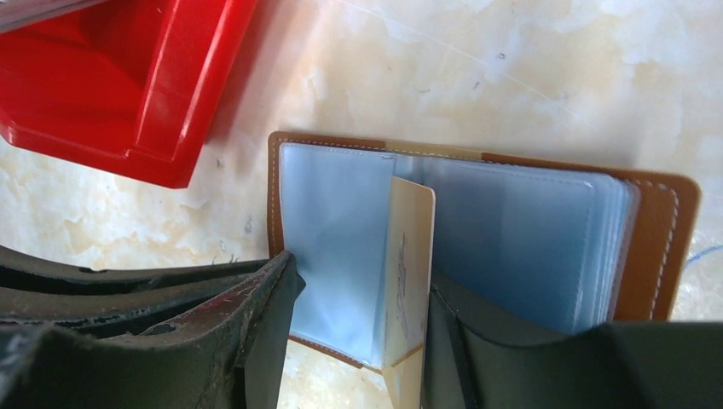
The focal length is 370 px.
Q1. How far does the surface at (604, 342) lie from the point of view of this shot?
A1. 0.037 m

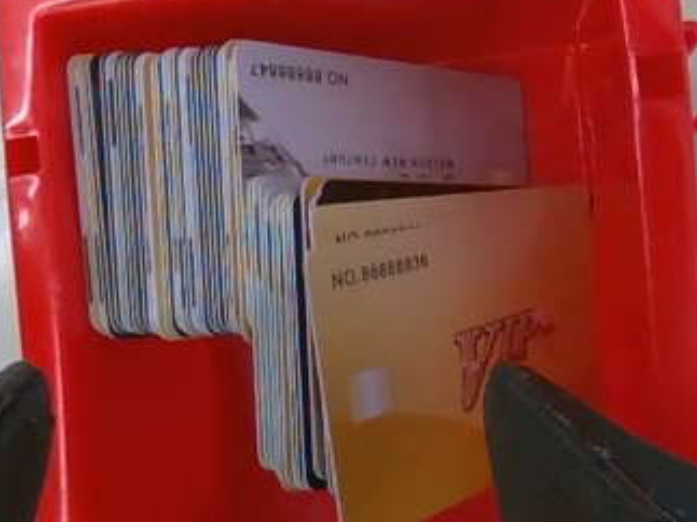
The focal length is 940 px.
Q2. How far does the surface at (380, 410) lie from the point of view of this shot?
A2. 0.169 m

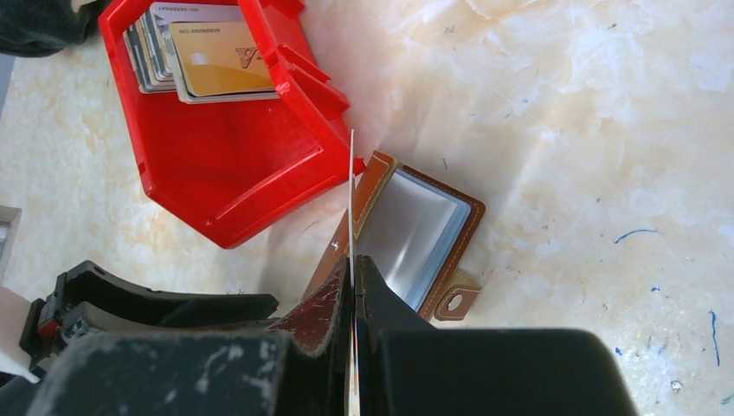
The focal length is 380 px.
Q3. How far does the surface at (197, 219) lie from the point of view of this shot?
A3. 0.242 m

